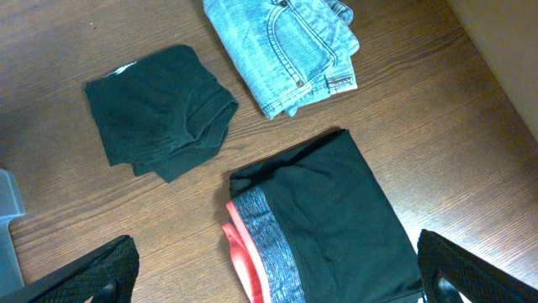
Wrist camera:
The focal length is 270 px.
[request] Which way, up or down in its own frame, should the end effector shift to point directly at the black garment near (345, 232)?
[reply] Down.
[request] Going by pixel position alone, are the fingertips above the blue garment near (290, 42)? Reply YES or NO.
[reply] NO.
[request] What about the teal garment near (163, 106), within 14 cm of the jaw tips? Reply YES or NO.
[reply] NO.
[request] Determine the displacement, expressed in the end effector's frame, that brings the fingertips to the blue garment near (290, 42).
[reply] 2.9 cm to the right, 5.2 cm up and 30.5 cm forward.
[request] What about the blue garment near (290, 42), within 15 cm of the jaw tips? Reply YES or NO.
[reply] NO.
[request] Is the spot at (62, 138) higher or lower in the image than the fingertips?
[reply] Higher.
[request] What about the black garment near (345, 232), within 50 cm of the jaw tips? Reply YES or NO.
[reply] YES.
